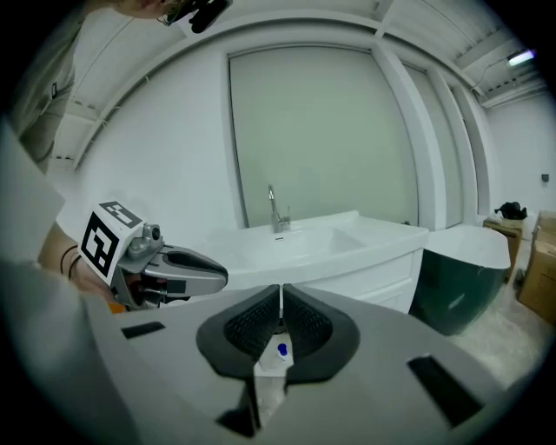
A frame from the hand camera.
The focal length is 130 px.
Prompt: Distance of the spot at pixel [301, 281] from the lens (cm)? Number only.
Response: 31.1

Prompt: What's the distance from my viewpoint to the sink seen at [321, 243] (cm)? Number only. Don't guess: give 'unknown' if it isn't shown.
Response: 70.1

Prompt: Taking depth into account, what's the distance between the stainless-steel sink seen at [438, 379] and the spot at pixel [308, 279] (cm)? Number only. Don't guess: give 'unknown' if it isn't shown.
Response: unknown

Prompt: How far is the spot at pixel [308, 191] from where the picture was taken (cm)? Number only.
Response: 91.3

